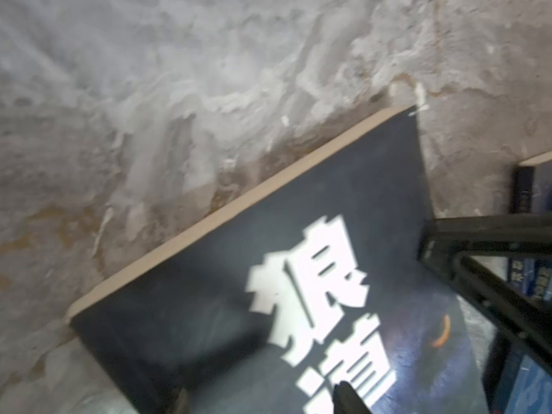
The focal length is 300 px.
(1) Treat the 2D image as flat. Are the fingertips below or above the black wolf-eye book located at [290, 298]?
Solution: below
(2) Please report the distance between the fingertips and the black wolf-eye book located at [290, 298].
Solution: 1.3in
